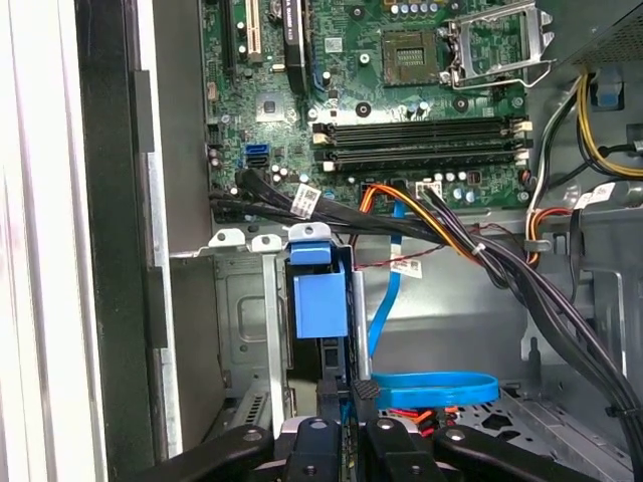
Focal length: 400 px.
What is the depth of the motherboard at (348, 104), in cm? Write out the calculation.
Physical size ≈ 24.4 cm
Opposite edges: (206, 104), (524, 104)
Size in the image = 524 - 206 = 318 px
Depth = focal length · physical size / size in the image = 400 · 24.4 / 318 = 30.7 cm
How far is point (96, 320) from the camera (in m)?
0.149
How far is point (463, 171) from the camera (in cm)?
30.2
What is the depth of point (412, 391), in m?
0.166
